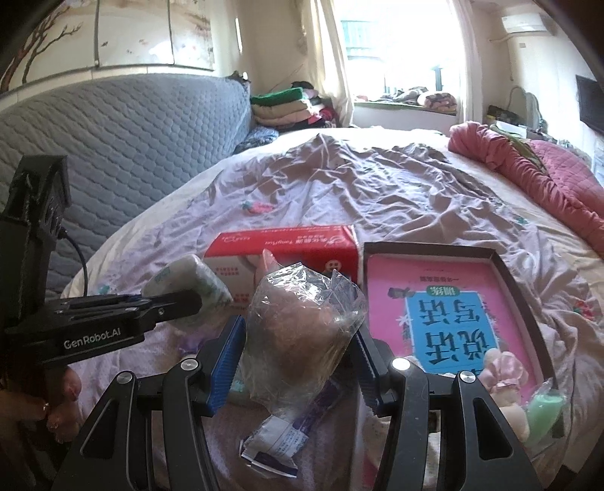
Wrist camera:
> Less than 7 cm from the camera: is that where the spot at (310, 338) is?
No.
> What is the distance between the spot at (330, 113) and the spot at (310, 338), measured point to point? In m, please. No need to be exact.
2.47 m.
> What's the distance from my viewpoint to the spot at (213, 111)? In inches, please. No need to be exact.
42 in.
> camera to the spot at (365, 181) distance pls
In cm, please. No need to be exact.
59 cm.
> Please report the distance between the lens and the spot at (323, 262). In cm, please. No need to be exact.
24 cm.
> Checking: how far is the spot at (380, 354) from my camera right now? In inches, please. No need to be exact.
3 in.
